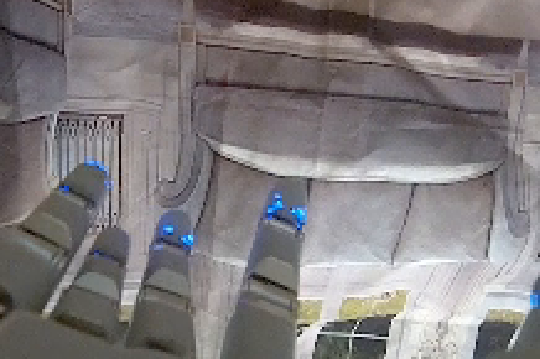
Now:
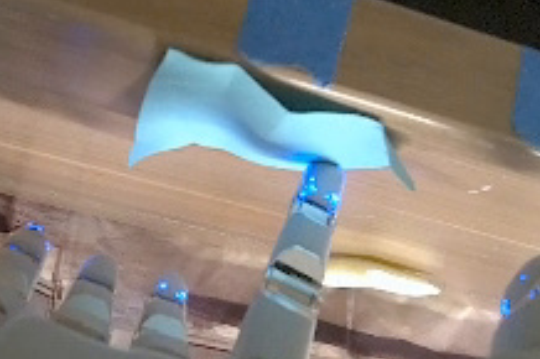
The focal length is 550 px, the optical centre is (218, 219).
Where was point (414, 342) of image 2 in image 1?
[437, 26]
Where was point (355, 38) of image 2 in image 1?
out of view
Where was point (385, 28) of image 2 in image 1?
out of view
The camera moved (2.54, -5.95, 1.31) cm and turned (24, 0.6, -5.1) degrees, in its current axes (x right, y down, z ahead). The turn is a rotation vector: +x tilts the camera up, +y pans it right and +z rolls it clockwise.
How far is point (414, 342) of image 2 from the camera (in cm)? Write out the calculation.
In image 1: (437, 26)
Lens distortion: small, but non-square pixels can throw off triangulation
Depth ≈ 90.1 cm
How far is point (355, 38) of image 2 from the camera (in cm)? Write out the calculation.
In image 1: out of view, so can't triangulate
Depth ≈ 12.8 cm
